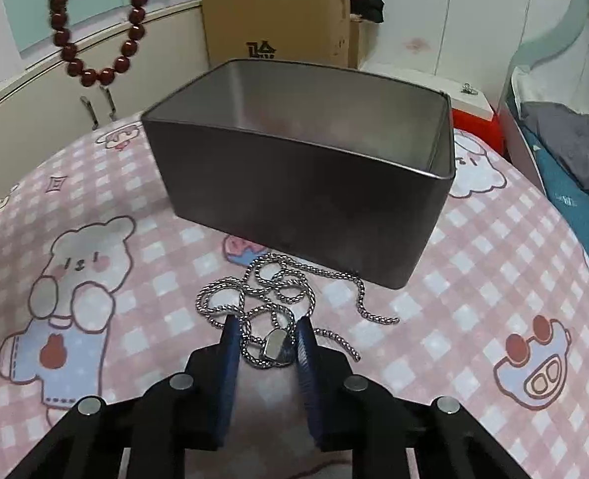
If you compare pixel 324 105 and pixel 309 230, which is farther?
pixel 324 105

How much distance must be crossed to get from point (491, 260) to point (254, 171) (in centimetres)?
14.2

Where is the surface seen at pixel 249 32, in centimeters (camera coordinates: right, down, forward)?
(-12.9, -67.5, 82.5)

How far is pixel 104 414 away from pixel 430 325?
0.135m

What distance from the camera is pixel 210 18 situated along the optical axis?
0.812 metres

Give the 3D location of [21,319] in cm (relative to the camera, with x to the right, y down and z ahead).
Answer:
(-16.2, 4.7, 12.3)

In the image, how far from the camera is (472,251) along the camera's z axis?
0.521ft

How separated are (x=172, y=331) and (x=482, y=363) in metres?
0.147

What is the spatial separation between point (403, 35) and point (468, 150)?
4.661ft

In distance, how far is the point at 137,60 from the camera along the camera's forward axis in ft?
2.243

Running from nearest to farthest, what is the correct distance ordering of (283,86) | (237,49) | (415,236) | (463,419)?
1. (463,419)
2. (415,236)
3. (283,86)
4. (237,49)

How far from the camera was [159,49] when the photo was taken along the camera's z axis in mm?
745

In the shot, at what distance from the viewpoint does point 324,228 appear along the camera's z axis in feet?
0.437

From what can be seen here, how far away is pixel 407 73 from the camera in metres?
1.254

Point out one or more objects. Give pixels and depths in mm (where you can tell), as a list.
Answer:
- silver chain [267, 293]
- tin box [307, 183]: 119 mm

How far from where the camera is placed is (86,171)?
213 mm

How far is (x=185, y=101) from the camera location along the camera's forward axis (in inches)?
6.11
